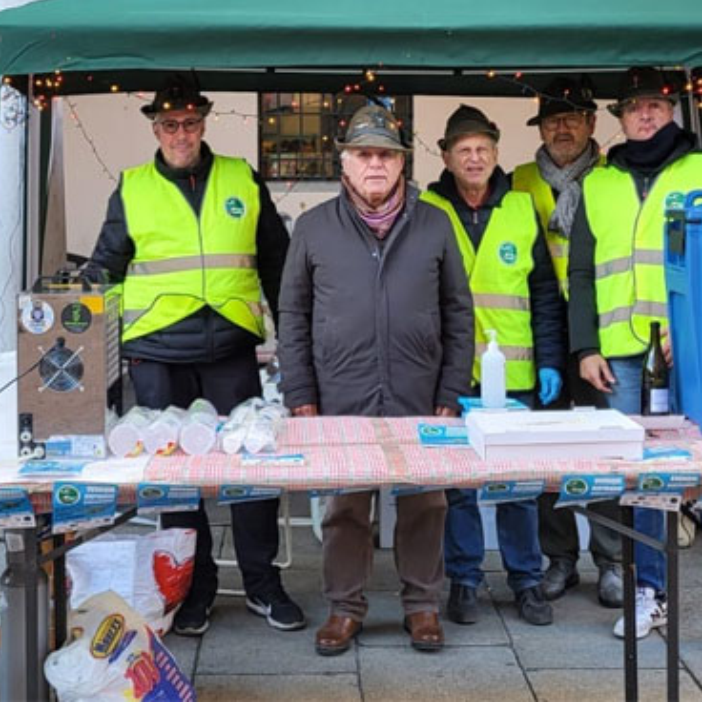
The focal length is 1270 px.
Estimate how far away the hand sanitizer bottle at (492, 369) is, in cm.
376.0
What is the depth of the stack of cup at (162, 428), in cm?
348.4
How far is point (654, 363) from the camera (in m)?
3.947
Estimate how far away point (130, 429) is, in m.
3.438
